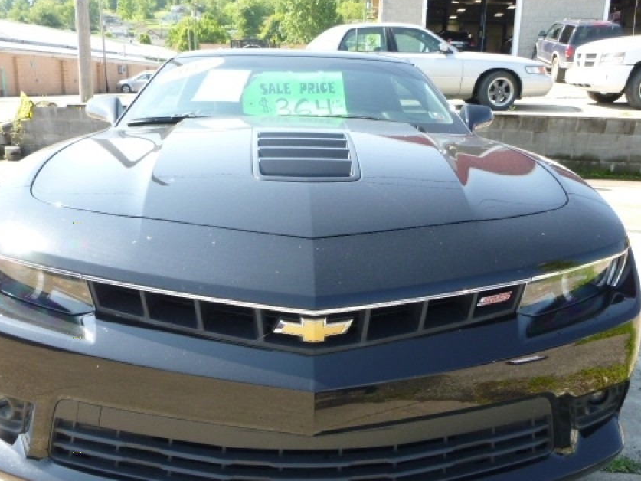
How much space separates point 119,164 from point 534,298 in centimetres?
127

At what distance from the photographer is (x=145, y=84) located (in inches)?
123

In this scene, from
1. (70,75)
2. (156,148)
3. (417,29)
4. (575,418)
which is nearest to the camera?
(575,418)

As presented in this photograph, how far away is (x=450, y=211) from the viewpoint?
1674mm

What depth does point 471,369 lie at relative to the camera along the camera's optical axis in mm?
1453

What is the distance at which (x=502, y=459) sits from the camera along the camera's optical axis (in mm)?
1554

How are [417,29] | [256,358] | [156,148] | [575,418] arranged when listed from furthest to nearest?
[417,29]
[156,148]
[575,418]
[256,358]

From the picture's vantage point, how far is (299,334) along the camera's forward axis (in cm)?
140

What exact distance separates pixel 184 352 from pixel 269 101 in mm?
1677

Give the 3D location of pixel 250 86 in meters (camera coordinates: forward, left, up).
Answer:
(2.87, 0.32, 0.69)

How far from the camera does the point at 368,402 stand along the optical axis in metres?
1.40

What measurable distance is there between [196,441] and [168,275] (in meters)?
0.38

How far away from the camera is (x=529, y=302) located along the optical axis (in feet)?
5.19

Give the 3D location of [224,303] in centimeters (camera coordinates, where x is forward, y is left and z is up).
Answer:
(140, 21, -14)

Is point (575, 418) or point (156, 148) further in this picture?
point (156, 148)

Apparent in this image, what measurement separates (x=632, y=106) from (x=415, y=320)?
443 inches

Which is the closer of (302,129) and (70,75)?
(302,129)

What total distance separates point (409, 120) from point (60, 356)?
1.84 metres

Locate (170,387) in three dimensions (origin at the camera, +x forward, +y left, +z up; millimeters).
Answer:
(1392, 332, -325)

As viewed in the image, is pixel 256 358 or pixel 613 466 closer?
pixel 256 358

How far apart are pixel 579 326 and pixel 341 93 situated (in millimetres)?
1657

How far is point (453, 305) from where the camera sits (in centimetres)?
153

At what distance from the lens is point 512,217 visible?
1696 millimetres
